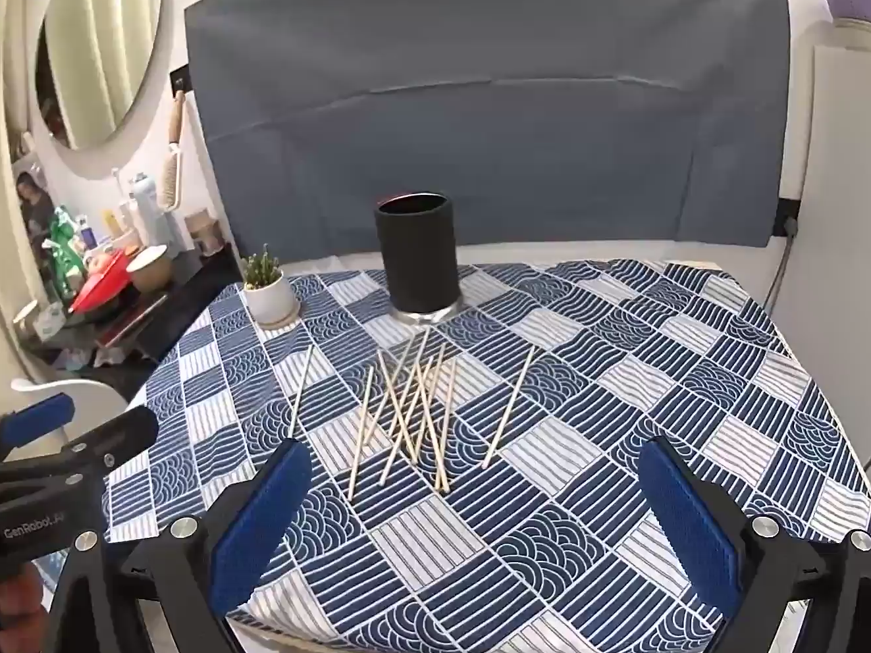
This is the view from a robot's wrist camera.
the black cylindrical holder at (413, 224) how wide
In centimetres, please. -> Close to 10.0 centimetres.
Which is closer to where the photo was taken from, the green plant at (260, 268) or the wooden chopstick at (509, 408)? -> Going with the wooden chopstick.
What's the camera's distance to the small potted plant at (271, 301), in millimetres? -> 575 millimetres, roughly.
